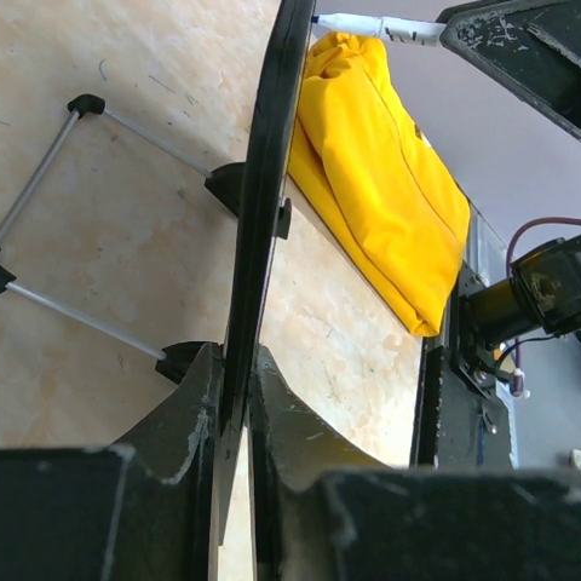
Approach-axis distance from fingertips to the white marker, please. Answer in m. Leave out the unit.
0.164
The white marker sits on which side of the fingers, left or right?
right
